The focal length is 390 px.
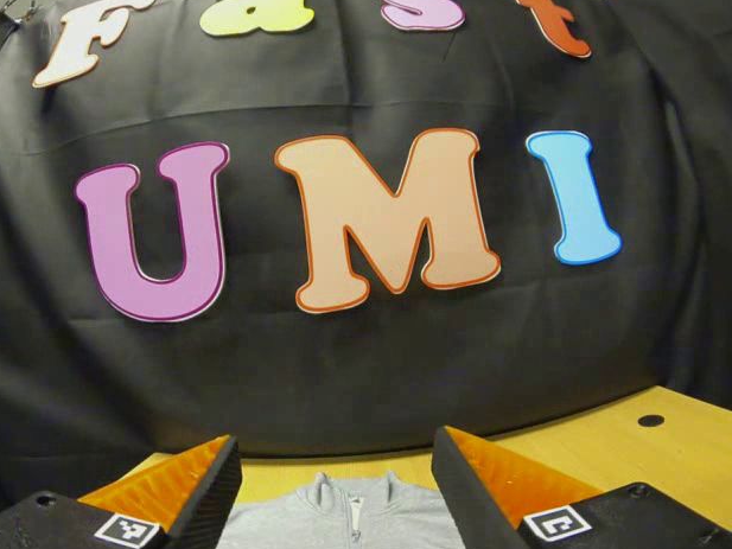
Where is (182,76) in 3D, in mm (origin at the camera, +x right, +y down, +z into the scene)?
(-338, -426, 562)

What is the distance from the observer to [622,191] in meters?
0.645

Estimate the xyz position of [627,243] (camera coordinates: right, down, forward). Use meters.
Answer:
(0.537, -0.068, 0.642)

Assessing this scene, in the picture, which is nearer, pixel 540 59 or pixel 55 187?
pixel 55 187

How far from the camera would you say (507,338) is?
62.0 cm

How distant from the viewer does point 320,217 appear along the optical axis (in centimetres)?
58.9

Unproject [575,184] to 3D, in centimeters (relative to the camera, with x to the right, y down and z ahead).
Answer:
(40.8, -19.3, 63.4)

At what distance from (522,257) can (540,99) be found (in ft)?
1.275

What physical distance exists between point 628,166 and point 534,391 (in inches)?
22.34

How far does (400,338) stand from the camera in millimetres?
625

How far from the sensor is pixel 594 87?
25.96 inches

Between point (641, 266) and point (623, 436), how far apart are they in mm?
388

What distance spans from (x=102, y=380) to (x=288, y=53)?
31.00 inches

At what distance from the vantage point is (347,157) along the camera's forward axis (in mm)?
597

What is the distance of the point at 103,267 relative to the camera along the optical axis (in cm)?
54.5

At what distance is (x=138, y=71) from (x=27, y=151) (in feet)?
0.974

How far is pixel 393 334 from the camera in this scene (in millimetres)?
623

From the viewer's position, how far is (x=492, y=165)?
24.91 inches

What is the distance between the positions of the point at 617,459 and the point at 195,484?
66.8 centimetres
